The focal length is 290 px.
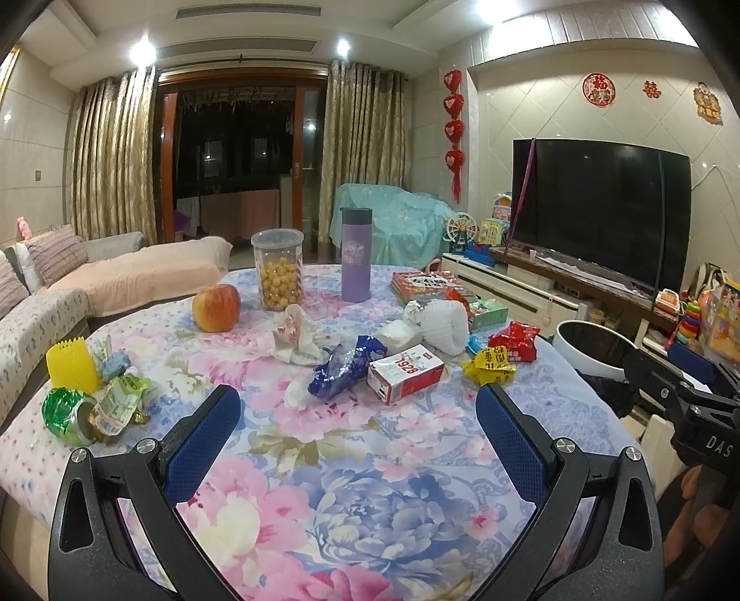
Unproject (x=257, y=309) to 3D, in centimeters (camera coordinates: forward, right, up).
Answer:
(54.3, -19.5, -1.1)

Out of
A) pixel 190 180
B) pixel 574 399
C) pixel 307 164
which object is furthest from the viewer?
pixel 190 180

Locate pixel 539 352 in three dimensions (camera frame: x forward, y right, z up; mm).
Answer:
(385, 294, -77)

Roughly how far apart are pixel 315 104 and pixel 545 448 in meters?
3.178

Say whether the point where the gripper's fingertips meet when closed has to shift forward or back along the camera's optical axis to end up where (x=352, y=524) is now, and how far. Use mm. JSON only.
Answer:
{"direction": "forward", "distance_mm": 37}

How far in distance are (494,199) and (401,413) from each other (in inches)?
83.15

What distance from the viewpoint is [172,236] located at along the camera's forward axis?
2255 mm

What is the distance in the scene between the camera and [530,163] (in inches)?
52.27

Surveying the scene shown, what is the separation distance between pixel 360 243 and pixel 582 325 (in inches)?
19.37

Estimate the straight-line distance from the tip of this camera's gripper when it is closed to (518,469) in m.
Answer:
0.083

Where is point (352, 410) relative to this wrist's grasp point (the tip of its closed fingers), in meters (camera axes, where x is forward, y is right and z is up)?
(0.165, -0.004, -0.080)

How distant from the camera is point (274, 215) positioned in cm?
361.7

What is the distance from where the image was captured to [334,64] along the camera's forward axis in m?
2.043

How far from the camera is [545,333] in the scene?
1.290m

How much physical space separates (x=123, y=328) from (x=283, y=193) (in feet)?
11.288

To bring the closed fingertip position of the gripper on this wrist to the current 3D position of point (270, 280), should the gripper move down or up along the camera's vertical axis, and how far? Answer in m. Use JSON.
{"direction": "up", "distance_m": 0.080}

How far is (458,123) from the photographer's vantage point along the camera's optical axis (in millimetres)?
1880

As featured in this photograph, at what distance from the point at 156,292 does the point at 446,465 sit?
1.641 metres

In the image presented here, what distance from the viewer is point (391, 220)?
6.923 feet

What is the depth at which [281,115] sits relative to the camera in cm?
285.9

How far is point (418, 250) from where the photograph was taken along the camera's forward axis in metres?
2.036

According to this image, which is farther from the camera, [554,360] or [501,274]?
[501,274]

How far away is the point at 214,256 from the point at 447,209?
68.76 inches

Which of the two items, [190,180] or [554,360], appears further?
[190,180]

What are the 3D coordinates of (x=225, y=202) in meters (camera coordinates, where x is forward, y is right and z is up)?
(3.283, -1.702, 1.336)

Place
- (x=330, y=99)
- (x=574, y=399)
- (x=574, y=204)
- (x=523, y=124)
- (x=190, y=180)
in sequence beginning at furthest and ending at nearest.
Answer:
(x=190, y=180), (x=330, y=99), (x=523, y=124), (x=574, y=204), (x=574, y=399)

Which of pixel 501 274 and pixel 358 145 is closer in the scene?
pixel 501 274
